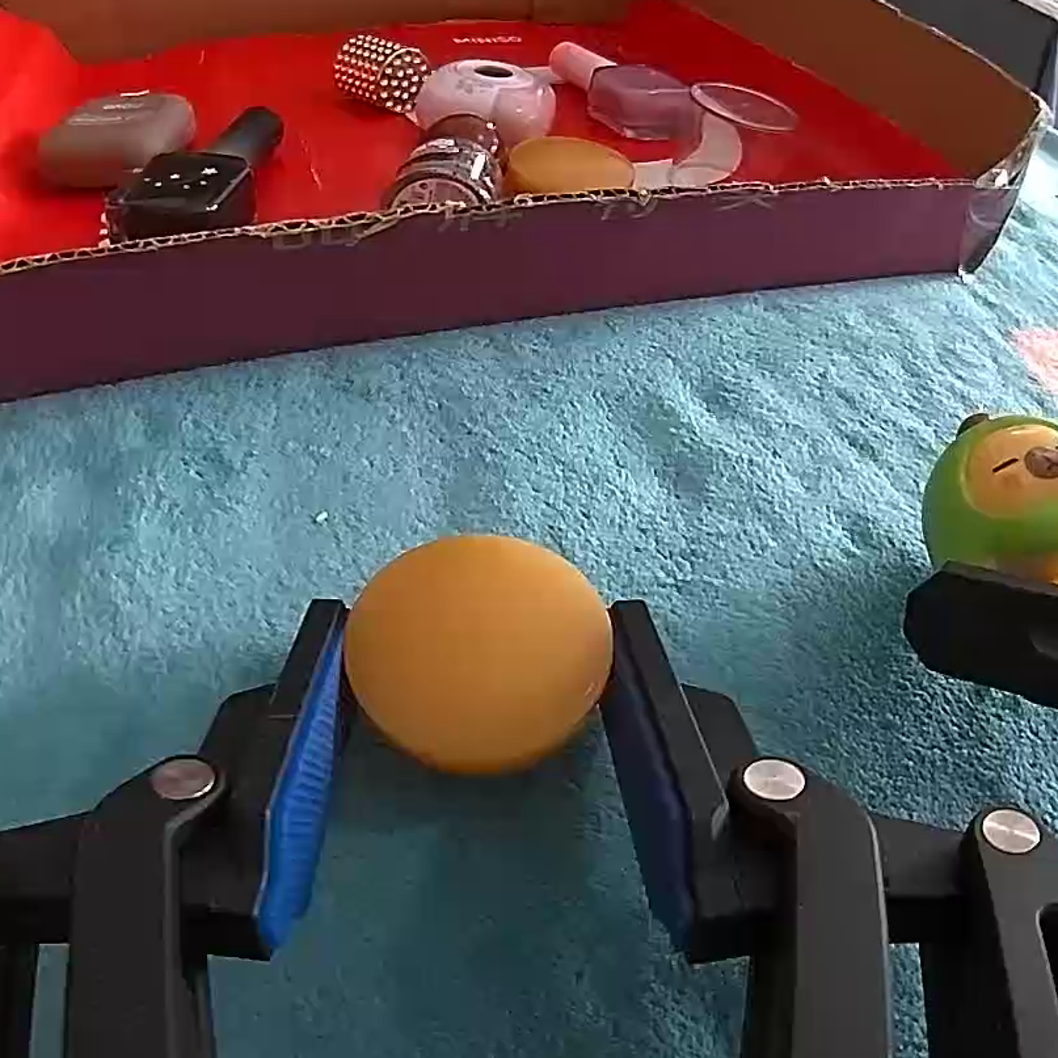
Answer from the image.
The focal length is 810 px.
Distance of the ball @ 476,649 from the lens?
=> Approx. 4.1 inches.
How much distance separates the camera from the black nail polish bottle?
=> Approx. 7.6 inches.
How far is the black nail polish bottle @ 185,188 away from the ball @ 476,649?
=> Approx. 5.8 inches.
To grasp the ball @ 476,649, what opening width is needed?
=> Approx. 1.4 inches.
